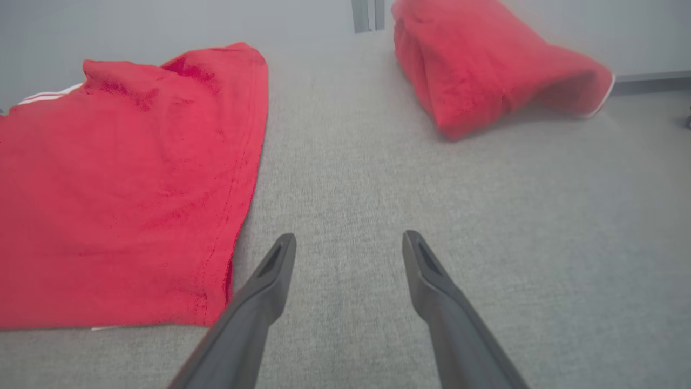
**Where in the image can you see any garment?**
x=124, y=189

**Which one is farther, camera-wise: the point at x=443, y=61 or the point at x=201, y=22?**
point at x=201, y=22

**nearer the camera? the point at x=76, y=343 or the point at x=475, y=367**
point at x=475, y=367

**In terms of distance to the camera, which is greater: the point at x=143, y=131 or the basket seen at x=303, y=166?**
not in view

